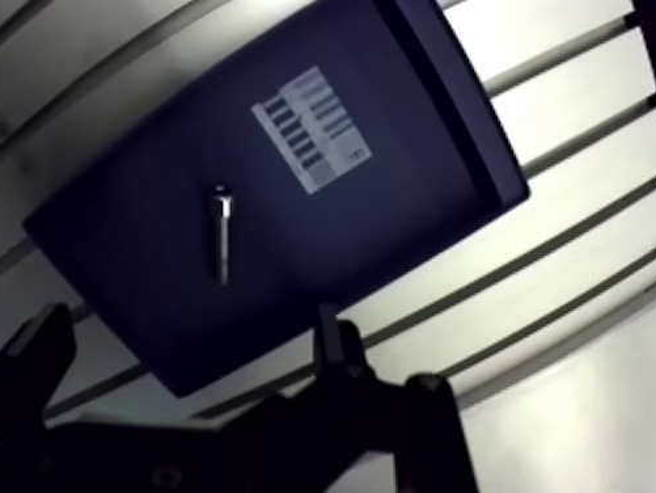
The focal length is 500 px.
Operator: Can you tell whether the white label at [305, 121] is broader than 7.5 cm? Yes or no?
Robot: no
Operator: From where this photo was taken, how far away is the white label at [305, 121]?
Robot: Depth: 223 mm.
